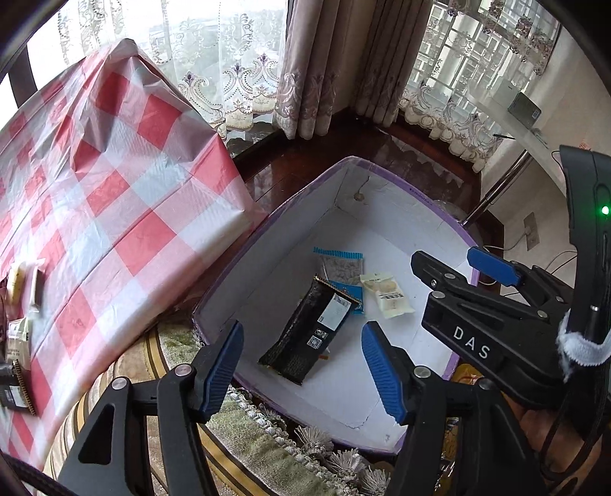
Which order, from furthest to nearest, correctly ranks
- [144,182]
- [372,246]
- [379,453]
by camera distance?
[372,246], [144,182], [379,453]

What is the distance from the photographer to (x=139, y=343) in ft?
0.505

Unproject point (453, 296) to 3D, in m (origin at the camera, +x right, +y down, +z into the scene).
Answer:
(0.080, 0.017, 0.104)

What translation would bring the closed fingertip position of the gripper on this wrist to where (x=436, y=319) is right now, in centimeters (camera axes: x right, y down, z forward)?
(6.6, -0.7, -3.2)

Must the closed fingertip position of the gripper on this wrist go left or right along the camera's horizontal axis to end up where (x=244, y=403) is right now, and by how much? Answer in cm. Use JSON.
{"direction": "left", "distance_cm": 3.9}

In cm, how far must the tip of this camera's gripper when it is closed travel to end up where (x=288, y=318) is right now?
18.2

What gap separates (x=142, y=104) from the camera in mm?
186

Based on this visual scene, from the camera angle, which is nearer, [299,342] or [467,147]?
[299,342]

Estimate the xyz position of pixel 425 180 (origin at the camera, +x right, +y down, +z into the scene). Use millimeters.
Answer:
(834, -562, 1360)

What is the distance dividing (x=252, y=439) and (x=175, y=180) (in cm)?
24.7

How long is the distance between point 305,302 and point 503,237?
1462 millimetres

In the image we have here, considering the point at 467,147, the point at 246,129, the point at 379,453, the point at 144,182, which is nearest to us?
the point at 379,453

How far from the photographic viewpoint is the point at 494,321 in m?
0.077

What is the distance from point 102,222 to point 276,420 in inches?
10.28

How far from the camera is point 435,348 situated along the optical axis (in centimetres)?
26.1

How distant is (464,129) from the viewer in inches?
41.58

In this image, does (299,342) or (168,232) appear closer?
(168,232)

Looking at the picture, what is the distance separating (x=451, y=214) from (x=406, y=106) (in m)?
0.834

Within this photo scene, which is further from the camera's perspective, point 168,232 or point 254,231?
point 254,231

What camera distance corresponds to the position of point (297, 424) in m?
0.163

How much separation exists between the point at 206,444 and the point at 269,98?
4.199 feet

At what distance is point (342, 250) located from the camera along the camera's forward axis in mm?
364

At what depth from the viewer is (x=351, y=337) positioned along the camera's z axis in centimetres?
30.9

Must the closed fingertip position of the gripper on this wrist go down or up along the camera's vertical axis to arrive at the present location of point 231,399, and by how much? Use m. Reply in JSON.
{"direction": "down", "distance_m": 0.057}

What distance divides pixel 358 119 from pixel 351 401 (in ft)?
5.561

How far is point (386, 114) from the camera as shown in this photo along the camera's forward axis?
48.59 inches

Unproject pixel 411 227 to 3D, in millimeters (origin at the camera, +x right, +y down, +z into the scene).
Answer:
(177, -57, 345)
